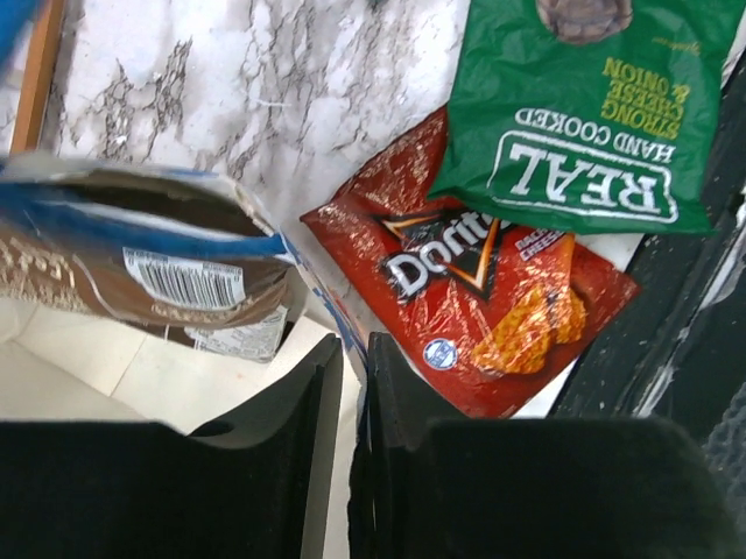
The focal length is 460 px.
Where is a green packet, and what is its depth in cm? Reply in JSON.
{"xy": [584, 104], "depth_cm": 30.5}
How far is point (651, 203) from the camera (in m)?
0.323
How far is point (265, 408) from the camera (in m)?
0.084
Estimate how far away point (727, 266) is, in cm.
35.2
